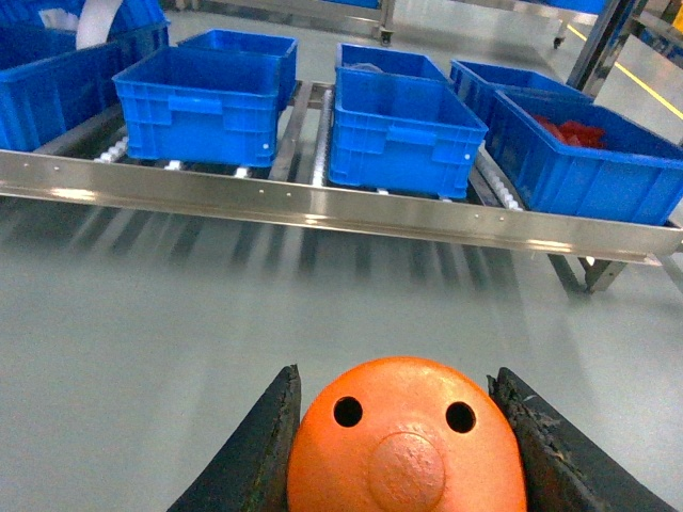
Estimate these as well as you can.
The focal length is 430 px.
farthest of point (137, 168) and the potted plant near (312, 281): not in view
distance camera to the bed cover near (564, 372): bed cover not visible
